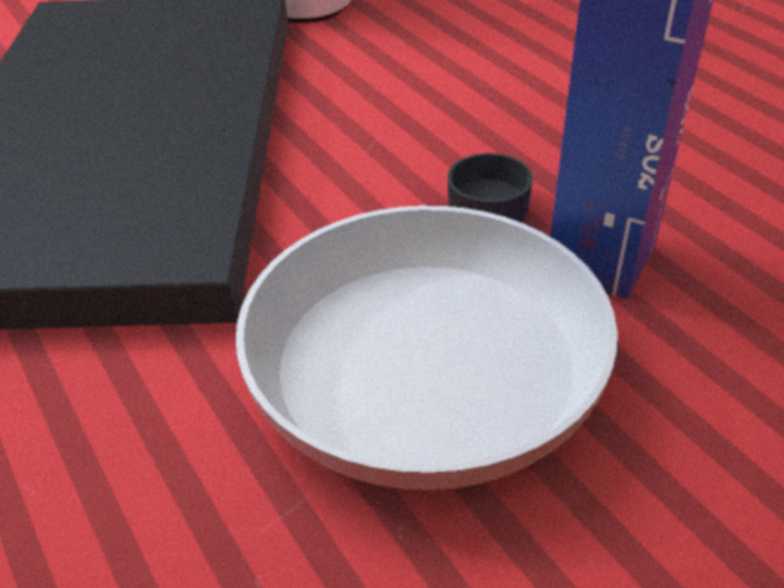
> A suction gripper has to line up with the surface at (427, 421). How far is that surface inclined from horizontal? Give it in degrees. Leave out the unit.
0
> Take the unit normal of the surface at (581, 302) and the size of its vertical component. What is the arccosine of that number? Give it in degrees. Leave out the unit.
68
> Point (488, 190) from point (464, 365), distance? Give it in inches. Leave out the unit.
4
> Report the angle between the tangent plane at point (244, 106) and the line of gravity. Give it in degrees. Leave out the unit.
90
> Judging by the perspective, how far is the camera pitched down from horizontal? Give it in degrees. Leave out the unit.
42
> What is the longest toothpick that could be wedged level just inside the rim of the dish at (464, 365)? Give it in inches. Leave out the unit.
5
